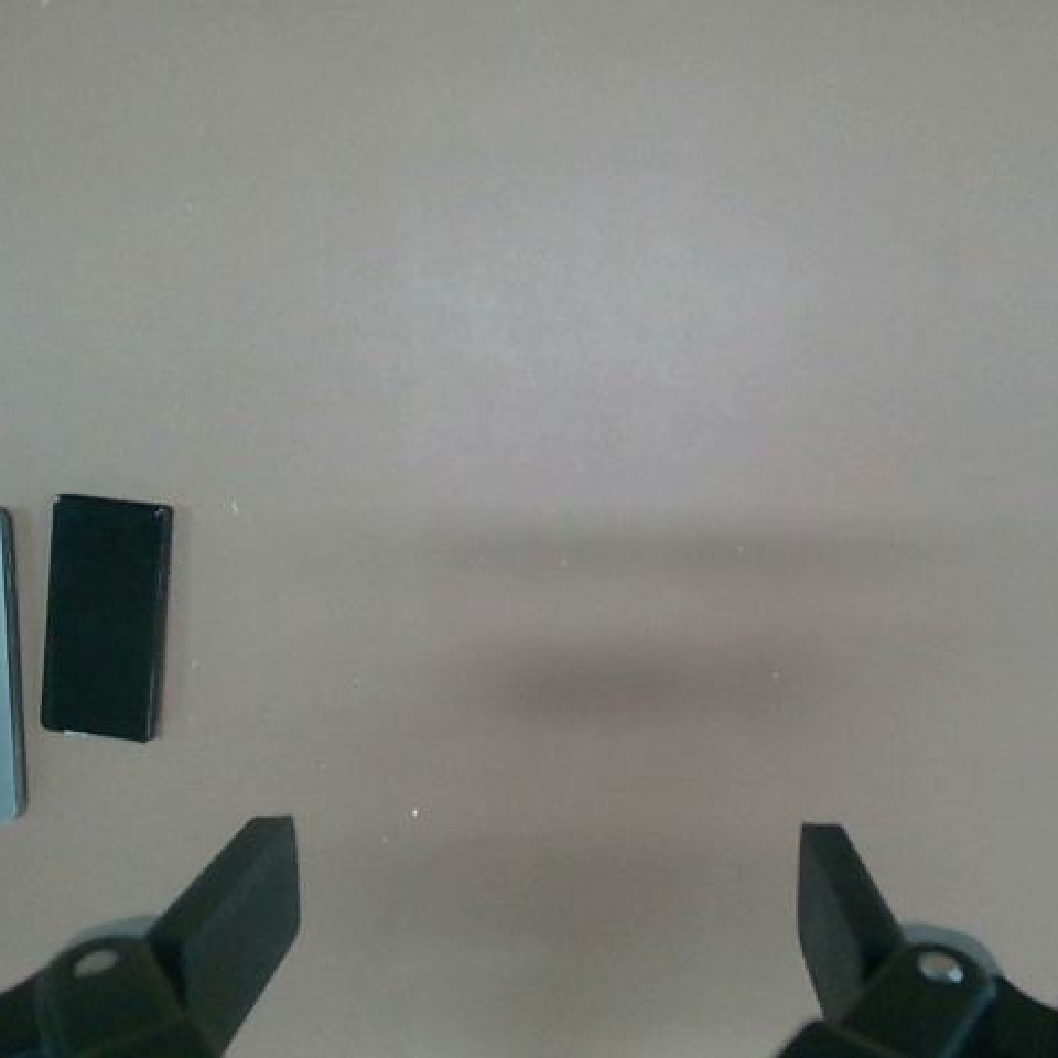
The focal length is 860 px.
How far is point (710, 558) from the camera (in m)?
0.55
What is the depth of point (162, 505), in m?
0.54
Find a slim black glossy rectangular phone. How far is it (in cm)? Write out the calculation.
Position in the image: (111, 545)
Edge pixels: (98, 732), (114, 501)
Apparent span = sqrt((114 - 98)^2 + (732 - 501)^2) = 232 px
True span: about 15.4 cm
Distance = focal length * true span / apparent span = 860 * 15.4 / 232 = 57.1 cm
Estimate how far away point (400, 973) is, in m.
0.59
